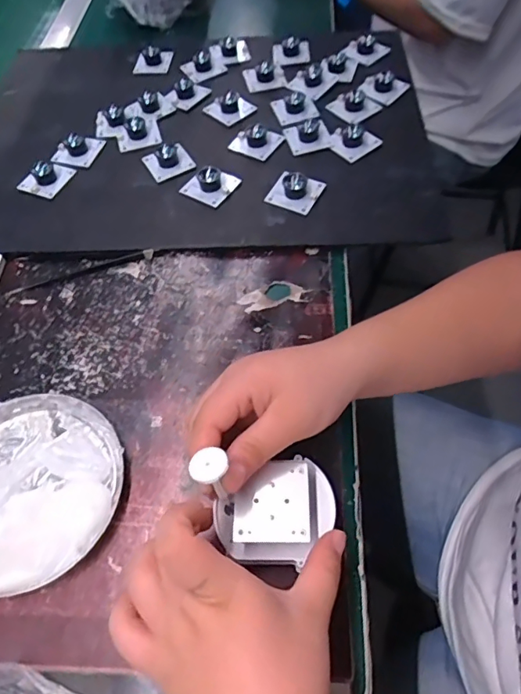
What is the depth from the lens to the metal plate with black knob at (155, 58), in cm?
59.9
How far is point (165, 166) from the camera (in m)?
0.48
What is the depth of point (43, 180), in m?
0.47
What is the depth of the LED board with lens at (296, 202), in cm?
45.4
